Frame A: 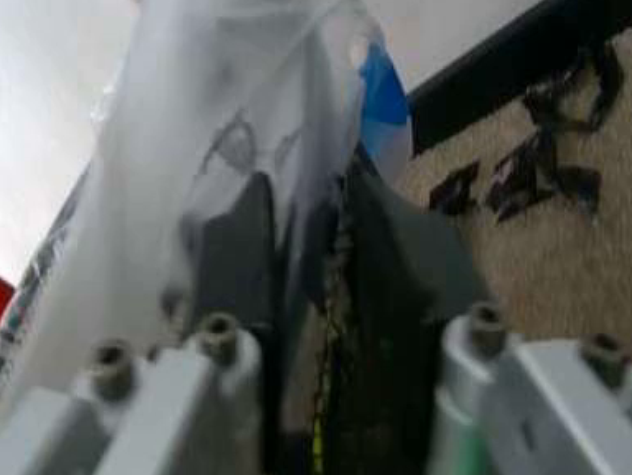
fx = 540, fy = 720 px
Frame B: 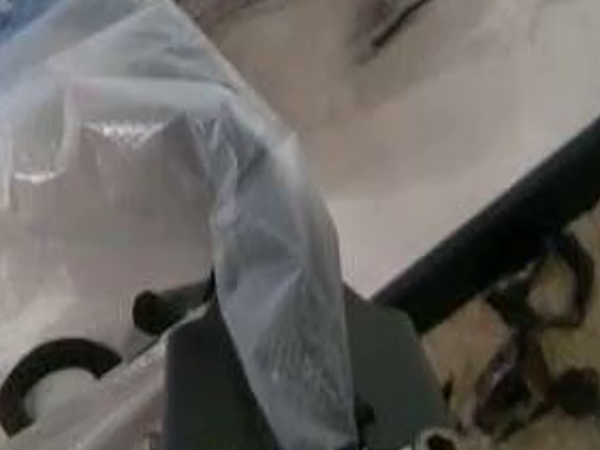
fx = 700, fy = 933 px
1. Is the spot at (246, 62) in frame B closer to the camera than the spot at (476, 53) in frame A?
yes
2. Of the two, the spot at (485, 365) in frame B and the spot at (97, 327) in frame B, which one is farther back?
spot at (485, 365) in frame B
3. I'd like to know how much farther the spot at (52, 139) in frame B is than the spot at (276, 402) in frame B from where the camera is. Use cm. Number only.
2.1
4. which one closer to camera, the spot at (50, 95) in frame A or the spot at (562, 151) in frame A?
spot at (562, 151) in frame A
